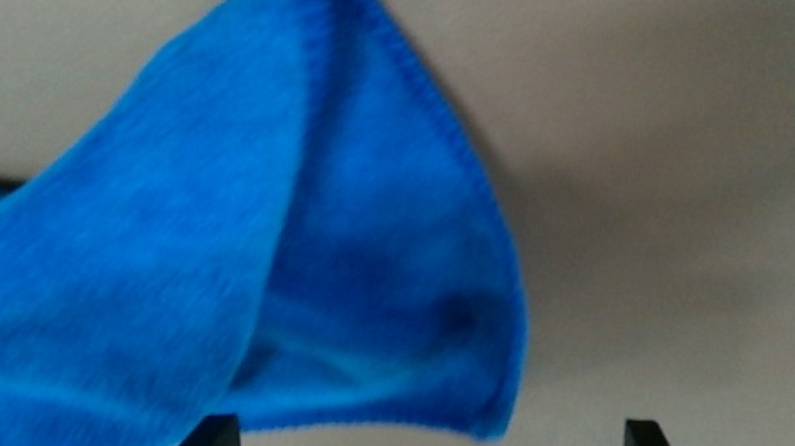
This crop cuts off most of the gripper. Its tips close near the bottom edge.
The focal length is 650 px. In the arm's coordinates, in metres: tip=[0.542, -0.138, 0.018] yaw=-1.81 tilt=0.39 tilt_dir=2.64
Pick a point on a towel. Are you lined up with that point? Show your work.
Towel: at (243, 278)
Spot straight below the gripper: (441, 415)
Gap right in the image ≈ -0.040 m
Gap up in the image ≈ 0.047 m
Image right, in the arm's axes = (cos(yaw), sin(yaw)) = (cos(-1.81), sin(-1.81)) = (-0.237, -0.972)
Image up, in the arm's axes = (-sin(yaw), cos(yaw)) = (0.972, -0.237)
Move = gap right × image right + gap up × image up = -0.040 × (-0.237, -0.972) + 0.047 × (0.972, -0.237) = (0.055, 0.028) m
Target = tip + move = (0.542, -0.138) + (0.055, 0.028) = (0.597, -0.110) m
Length of the move = √(0.055² + 0.028²) = 0.062 m
Lined up (within 0.02 m)? 0.062 ≥ 0.02, so no
